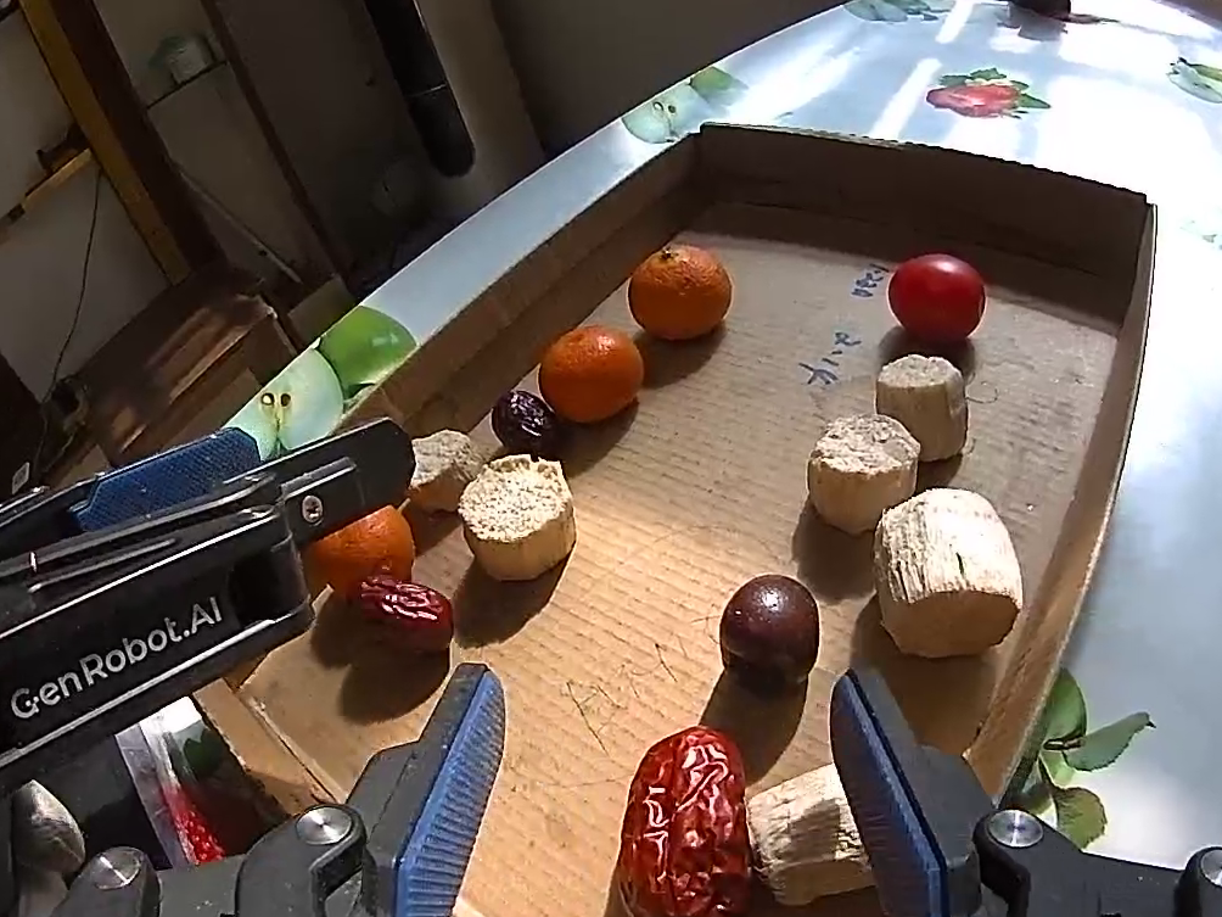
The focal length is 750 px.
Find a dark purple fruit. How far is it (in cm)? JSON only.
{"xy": [769, 628], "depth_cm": 15.5}
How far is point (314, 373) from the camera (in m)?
0.29
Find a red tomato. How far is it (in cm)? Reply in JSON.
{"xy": [937, 296], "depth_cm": 21.8}
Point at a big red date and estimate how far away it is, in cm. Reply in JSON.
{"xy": [690, 833], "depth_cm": 12.8}
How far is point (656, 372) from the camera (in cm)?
25.5
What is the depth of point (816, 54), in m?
0.43
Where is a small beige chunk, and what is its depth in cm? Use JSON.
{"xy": [803, 833], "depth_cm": 12.3}
